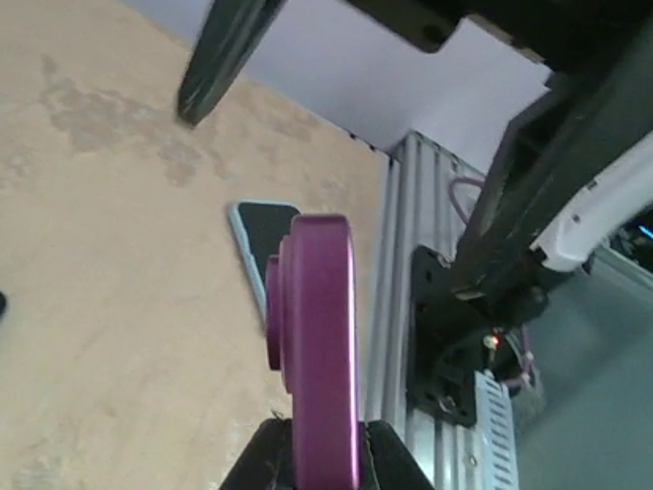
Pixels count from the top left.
**Is the camera more than 64cm away from the spot at (x=217, y=448)? Return a boolean.**
False

**I need the actual distance from the spot at (x=193, y=334) to the spot at (x=217, y=448), not the on-screen one. Tell me briefly.**
Close to 8.7cm.

**How far from the camera would you say the spot at (x=79, y=71) is? Tell me briefly.**
Somewhere near 56.3cm.

**quick q: the spot at (x=193, y=334) farther from cam than the spot at (x=487, y=236)? Return a boolean.**
True

**Give me the range from the camera to the spot at (x=424, y=196). Tell me briefly.**
75.2cm, roughly.

